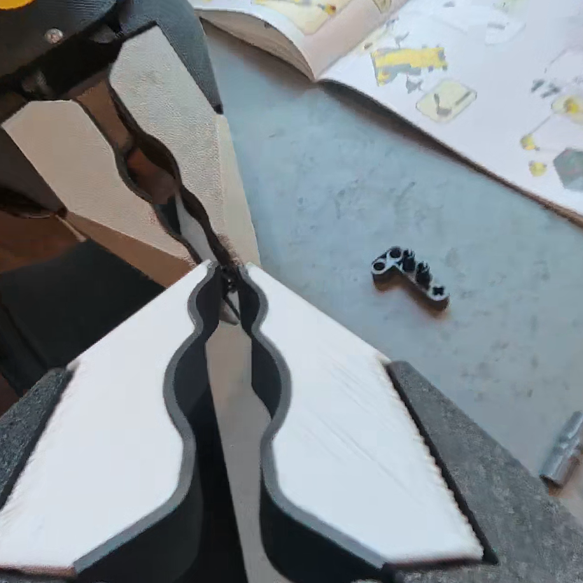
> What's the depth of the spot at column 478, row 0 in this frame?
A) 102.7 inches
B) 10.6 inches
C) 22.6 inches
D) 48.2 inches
B)
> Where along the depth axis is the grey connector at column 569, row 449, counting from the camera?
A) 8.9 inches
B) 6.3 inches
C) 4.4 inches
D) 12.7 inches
B)
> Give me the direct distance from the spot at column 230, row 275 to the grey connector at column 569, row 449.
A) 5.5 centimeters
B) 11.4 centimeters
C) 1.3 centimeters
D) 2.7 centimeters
B)
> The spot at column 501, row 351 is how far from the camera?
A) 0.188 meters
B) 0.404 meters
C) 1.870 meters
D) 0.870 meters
A)
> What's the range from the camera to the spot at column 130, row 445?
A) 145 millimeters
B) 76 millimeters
B)
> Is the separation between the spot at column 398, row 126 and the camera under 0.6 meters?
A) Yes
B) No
A)
